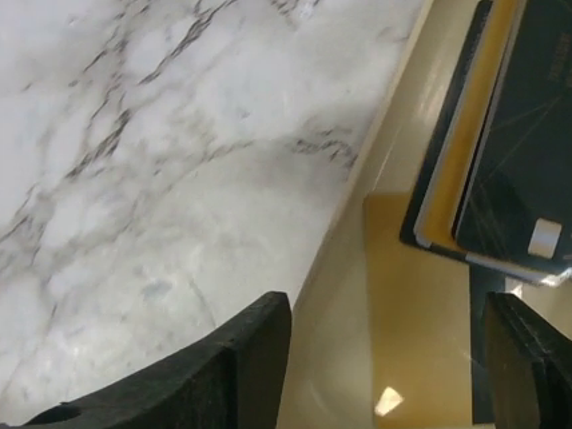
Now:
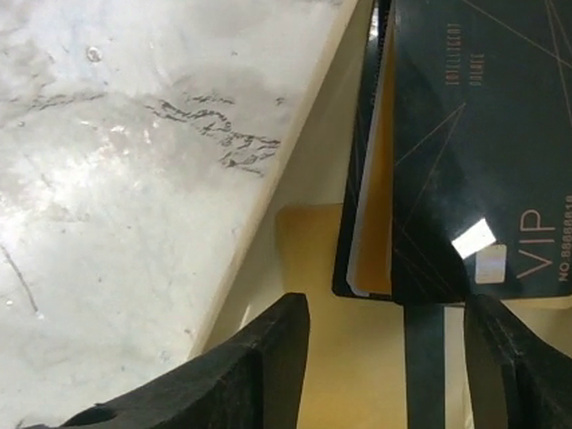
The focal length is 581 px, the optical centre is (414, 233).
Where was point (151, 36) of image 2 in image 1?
[285, 91]
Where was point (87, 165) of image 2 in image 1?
[245, 199]
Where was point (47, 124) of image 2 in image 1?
[214, 172]
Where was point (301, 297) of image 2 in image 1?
on the gripper
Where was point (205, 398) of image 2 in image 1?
on the gripper
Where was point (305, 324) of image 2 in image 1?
on the gripper
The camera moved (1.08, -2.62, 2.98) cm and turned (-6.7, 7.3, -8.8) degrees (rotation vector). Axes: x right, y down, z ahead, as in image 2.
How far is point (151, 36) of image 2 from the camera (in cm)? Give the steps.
Match in image 1: (285, 91)
Lens distortion: small
Corrected for the turn = (285, 91) rotated by (6.7, -7.3, 8.8) degrees = (229, -16)
Shift in x = 229 − 151 = 78 px
Pixels from centre = 229 − 414 = -185 px
Depth = (focal length × move right − pixels from centre × move ahead) / shift = (581 × 1.08 − (-185) × 2.98) / 78 = (627.48 − (-551.3)) / 78 = 1178.78 / 78 = 15.1 cm
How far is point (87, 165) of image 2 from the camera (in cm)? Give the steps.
Match in image 1: (245, 199)
Lens distortion: small
Corrected for the turn = (245, 199) rotated by (6.7, -7.3, 8.8) degrees = (171, 94)
Shift in x = 171 − 87 = 84 px
Pixels from centre = 171 − 414 = -243 px
Depth = (focal length × move right − pixels from centre × move ahead) / shift = (581 × 1.08 − (-243) × 2.98) / 84 = (627.48 − (-724.14)) / 84 = 1351.62 / 84 = 16.1 cm
